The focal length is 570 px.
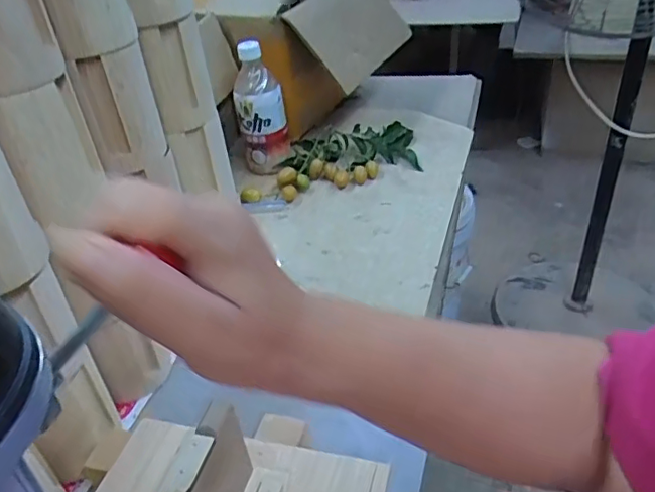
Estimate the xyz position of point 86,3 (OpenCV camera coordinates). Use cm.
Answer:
(-17.3, -17.4, 40.7)

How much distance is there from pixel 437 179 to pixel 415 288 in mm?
222

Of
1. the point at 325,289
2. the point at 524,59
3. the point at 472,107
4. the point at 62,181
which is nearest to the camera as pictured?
the point at 62,181

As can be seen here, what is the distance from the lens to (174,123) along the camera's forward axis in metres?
0.528

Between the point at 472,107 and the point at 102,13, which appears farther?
the point at 472,107

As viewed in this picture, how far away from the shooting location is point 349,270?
653 mm

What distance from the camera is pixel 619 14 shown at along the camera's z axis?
3.801 feet

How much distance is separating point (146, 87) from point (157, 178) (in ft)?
0.254

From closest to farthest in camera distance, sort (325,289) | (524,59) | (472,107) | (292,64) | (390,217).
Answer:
(325,289) → (390,217) → (292,64) → (472,107) → (524,59)

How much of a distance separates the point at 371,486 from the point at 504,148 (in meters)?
2.066

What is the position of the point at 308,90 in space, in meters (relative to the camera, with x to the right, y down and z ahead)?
(-0.028, -0.233, 0.851)

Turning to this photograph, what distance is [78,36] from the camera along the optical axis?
16.32 inches

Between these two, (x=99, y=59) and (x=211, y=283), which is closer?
(x=211, y=283)

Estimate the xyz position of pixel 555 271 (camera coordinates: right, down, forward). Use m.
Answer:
(0.645, 0.073, 1.608)

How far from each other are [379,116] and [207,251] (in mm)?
890

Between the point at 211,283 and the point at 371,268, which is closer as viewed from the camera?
the point at 211,283

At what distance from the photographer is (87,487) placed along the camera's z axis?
466 millimetres

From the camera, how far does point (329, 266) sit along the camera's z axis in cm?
66.4

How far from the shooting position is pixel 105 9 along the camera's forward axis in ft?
1.370

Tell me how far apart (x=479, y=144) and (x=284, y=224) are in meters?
1.782

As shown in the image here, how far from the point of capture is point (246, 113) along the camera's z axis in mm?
801

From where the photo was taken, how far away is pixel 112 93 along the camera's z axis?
1.461ft

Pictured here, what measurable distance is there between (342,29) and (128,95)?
0.547m
